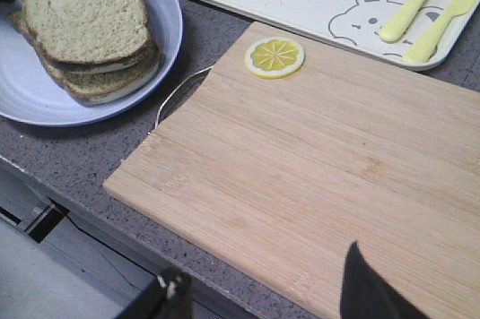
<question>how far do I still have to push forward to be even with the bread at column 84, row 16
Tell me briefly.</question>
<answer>Approximately 34.8 cm.</answer>
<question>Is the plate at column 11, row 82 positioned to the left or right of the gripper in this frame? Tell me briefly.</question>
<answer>Left!</answer>
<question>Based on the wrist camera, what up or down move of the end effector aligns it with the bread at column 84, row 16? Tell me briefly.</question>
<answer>Looks like 6.4 cm up.</answer>
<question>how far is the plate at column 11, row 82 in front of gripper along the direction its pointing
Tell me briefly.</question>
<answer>The plate at column 11, row 82: 35.8 cm.</answer>
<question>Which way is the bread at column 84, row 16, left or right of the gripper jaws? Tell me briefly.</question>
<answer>Easy: left.</answer>
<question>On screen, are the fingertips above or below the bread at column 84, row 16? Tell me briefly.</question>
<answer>In the photo, the fingertips are below the bread at column 84, row 16.</answer>
